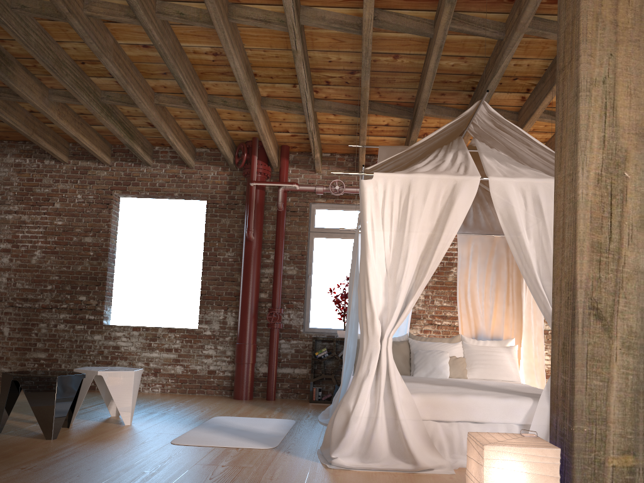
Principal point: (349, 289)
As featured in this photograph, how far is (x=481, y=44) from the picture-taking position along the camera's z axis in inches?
194

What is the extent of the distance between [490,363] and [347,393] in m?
2.38

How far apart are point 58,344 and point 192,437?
3975mm

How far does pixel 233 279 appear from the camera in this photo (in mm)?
7537

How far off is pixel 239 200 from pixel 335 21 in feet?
11.6

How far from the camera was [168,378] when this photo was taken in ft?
24.4

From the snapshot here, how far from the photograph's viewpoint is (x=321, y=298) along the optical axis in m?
7.60

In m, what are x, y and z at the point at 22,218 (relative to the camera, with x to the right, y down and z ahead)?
(-4.50, -0.98, 7.63)

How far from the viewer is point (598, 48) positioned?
2354 mm

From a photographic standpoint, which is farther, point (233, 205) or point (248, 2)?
point (233, 205)

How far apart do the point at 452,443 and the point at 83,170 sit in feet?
21.0

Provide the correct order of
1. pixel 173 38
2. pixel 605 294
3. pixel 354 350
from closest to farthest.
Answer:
pixel 605 294
pixel 173 38
pixel 354 350

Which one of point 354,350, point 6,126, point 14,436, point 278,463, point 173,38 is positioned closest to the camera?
point 278,463

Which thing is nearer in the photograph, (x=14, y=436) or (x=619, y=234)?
(x=619, y=234)

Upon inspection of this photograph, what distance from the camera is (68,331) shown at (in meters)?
7.50

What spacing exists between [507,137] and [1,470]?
416 cm

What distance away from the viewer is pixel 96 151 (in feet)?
23.8

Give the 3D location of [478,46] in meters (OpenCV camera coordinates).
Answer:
(1.14, -2.17, 4.94)

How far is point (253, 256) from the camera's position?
23.8 ft

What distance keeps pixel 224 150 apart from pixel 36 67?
2149 millimetres

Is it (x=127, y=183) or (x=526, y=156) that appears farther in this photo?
(x=127, y=183)

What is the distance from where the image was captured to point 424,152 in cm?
450

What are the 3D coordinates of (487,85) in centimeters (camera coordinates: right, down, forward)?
(127, -190, 517)
